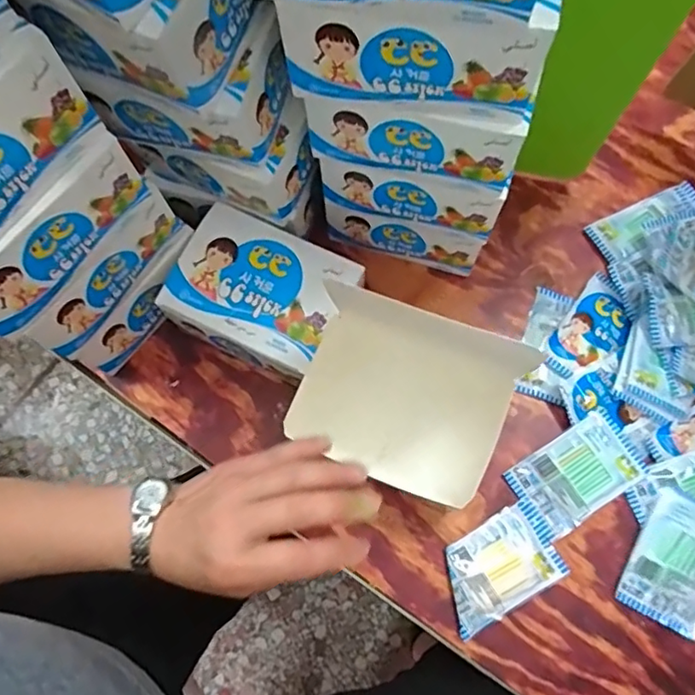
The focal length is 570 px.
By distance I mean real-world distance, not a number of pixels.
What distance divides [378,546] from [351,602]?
61.0 cm

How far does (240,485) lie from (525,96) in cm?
27.6

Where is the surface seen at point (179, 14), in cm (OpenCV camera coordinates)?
(-8.4, -16.7, 28.7)

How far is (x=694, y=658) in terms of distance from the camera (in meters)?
0.442

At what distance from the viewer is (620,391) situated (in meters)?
0.488

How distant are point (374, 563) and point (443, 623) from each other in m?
0.070

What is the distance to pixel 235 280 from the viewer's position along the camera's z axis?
1.513 ft

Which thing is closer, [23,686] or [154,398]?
[23,686]

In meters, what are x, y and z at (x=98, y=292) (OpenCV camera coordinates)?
(-0.185, -0.041, 0.424)

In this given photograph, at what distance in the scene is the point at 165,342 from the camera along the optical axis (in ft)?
1.744

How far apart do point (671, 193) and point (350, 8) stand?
0.405 metres

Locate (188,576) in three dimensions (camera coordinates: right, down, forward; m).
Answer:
(-0.092, 0.132, 0.328)

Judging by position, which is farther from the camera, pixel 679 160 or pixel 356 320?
pixel 679 160

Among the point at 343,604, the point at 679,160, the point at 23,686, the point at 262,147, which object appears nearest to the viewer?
the point at 23,686

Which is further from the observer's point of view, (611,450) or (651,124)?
(651,124)

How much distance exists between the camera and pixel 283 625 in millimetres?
1004

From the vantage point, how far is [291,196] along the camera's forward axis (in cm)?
45.8

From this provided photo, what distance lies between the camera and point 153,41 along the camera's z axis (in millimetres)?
287

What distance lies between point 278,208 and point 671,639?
458 mm

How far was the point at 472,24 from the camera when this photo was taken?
0.277 meters

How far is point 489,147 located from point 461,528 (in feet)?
0.980

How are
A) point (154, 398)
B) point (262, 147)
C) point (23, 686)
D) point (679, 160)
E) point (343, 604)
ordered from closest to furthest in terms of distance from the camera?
point (23, 686)
point (262, 147)
point (154, 398)
point (679, 160)
point (343, 604)

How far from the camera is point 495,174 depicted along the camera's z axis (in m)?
0.383
